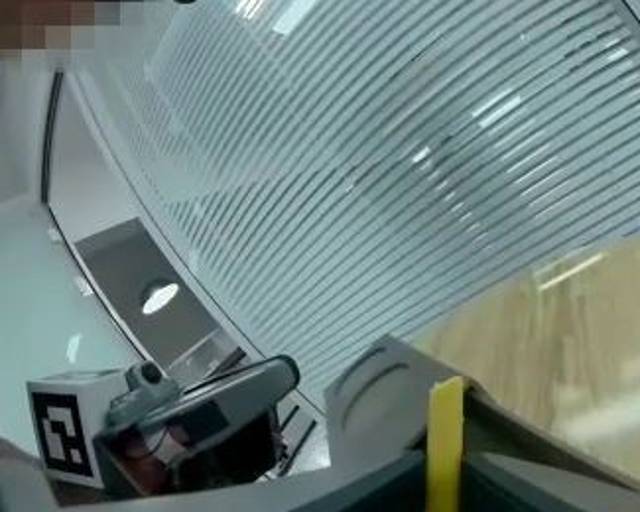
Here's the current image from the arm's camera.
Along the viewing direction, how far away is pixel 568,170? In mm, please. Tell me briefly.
The estimated depth of pixel 568,170 from the camera is 346 mm.
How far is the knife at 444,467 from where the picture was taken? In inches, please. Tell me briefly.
In this image, the depth of the knife at 444,467 is roughly 3.0 in.
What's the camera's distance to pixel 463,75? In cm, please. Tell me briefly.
Along the camera's viewing axis, pixel 463,75 is 40.5 cm out.
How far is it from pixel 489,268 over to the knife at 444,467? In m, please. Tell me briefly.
The knife at 444,467 lies at a distance from pixel 489,268 of about 0.470 m.
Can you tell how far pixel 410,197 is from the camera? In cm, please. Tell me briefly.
Pixel 410,197 appears at a camera distance of 51.6 cm.
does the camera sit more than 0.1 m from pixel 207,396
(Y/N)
Y.
